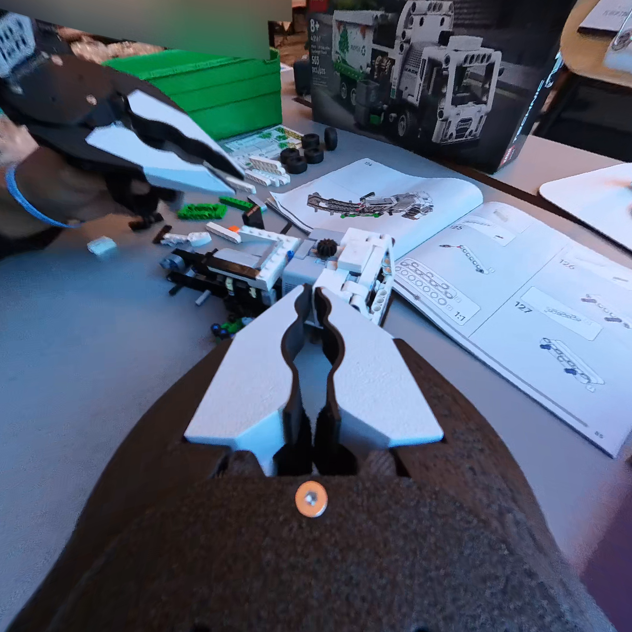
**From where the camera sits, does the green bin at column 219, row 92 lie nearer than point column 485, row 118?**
nope

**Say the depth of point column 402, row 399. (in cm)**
around 7.3 centimeters

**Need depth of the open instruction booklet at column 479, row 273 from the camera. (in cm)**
around 23.6 centimeters

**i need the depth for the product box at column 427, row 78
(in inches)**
around 13.5 inches

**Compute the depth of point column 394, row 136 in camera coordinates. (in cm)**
around 41.9 centimeters

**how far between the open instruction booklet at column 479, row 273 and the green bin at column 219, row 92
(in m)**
around 0.489 meters

